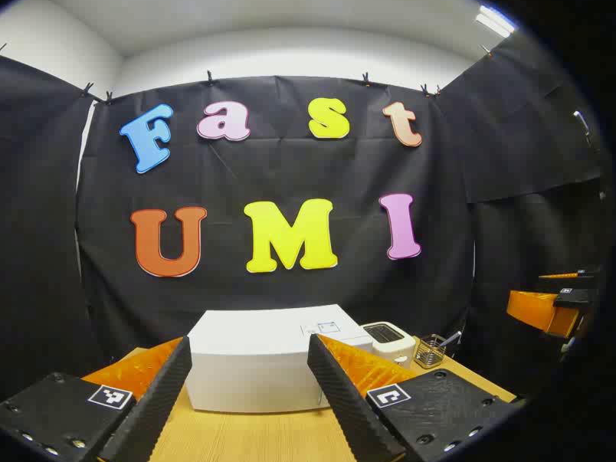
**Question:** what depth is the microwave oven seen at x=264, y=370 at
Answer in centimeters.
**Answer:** Roughly 39.0 centimeters from the viewpoint.

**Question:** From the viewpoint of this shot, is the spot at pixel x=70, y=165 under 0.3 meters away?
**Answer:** No

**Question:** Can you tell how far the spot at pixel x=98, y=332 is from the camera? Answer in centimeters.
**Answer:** The spot at pixel x=98, y=332 sits about 64.7 centimeters away.

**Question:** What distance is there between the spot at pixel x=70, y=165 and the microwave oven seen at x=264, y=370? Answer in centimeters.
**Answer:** It's about 105.9 centimeters.

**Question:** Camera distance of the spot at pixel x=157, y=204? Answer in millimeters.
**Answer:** Roughly 789 millimeters from the viewpoint.

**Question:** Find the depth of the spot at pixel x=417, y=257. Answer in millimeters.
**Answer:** 957 millimeters, roughly.

